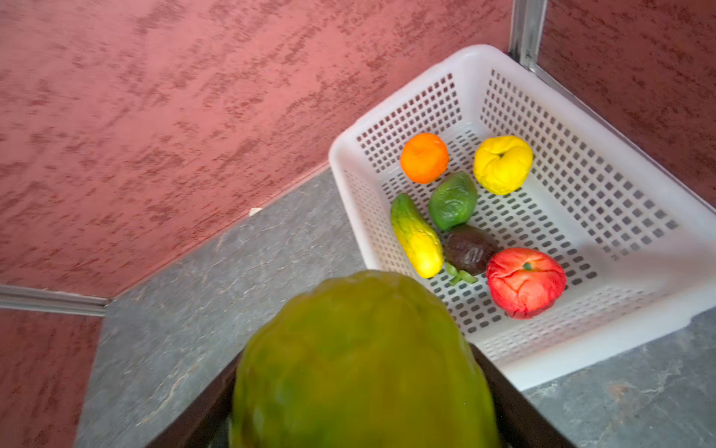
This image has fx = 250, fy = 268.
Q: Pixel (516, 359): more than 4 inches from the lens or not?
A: yes
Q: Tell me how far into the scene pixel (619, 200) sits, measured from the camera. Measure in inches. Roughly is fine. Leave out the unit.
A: 10
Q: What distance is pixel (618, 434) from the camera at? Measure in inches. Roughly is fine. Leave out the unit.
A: 9
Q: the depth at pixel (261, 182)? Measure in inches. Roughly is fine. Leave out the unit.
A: 22
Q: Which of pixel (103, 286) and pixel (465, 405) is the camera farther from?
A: pixel (103, 286)
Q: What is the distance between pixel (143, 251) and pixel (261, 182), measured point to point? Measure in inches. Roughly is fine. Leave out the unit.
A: 14
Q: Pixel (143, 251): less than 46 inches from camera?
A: yes
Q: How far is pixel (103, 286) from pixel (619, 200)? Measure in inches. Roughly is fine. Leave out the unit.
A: 42
